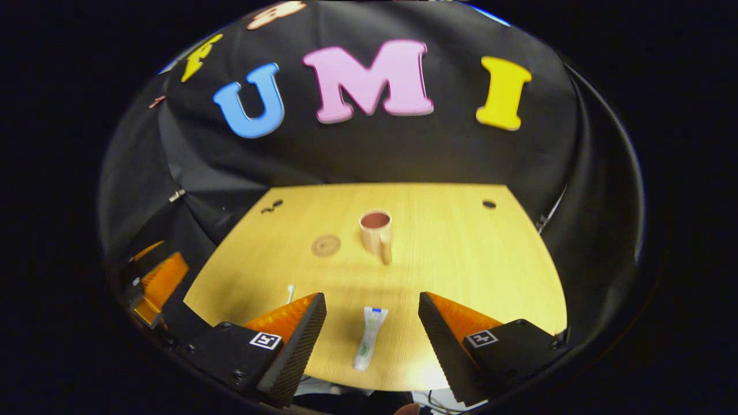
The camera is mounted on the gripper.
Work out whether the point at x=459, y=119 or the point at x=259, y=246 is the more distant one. the point at x=259, y=246
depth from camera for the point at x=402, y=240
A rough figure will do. around 0.47 m
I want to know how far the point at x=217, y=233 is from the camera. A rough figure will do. around 0.80 m
